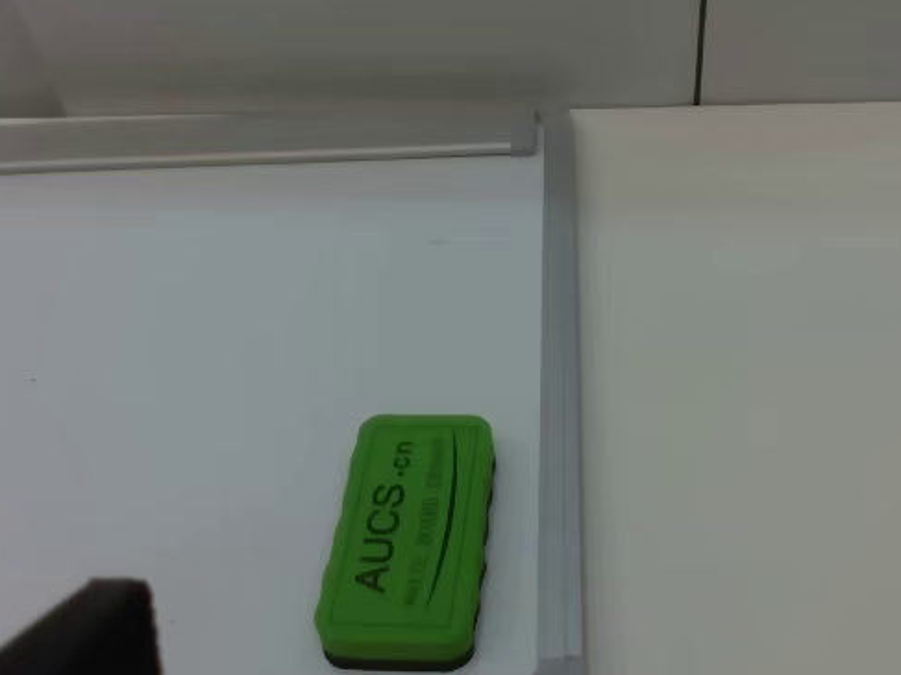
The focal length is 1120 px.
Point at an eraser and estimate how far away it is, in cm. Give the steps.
Pixel: (409, 535)
Opposite edges: (336, 532), (485, 551)
Apparent size = sqrt((485 - 336)^2 + (551 - 532)^2) = 150 px
Real size: about 5.7 cm
Distance = focal length * real size / apparent size = 1120 * 5.7 / 150 = 42.6 cm
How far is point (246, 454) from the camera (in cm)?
48.9
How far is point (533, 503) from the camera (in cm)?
45.8
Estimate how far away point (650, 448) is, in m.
0.480
